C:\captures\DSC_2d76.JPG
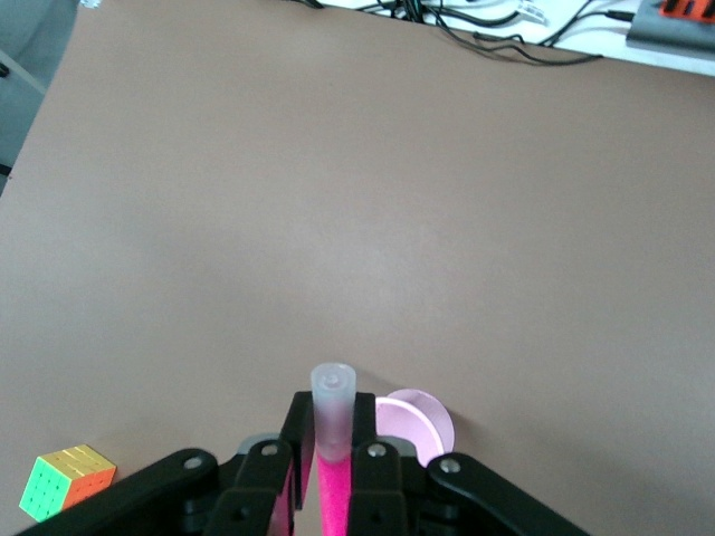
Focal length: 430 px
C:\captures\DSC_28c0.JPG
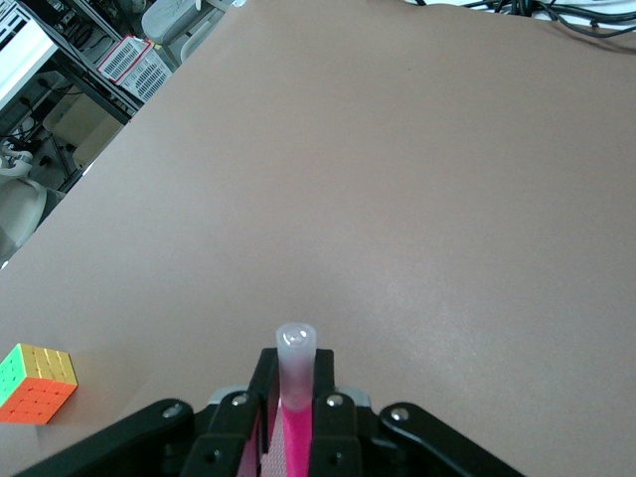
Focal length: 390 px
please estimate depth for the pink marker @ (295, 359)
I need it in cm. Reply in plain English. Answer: Its depth is about 14.9 centimetres.
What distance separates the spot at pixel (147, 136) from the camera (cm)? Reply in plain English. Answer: It's 64.3 centimetres away.
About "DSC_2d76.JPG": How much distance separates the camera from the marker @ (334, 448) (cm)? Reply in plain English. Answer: I'd say 16.0 centimetres.
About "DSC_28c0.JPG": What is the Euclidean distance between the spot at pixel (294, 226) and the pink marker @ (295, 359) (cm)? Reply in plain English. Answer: The distance is about 25.9 centimetres.
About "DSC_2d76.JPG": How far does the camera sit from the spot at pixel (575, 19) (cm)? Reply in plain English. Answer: About 42.8 centimetres from the camera.
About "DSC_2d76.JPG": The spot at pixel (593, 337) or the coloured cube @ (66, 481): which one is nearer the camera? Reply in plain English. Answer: the spot at pixel (593, 337)
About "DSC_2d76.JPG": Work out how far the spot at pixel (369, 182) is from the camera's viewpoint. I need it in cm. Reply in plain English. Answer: 47.2 centimetres from the camera.
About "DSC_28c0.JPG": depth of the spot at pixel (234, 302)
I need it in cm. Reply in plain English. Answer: Maybe 39.4 centimetres.
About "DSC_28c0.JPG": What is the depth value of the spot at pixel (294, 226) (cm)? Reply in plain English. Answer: Close to 40.0 centimetres.
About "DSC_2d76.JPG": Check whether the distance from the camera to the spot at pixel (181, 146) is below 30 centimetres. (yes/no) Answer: No
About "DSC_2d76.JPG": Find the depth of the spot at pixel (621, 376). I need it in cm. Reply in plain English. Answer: About 37.1 centimetres from the camera.
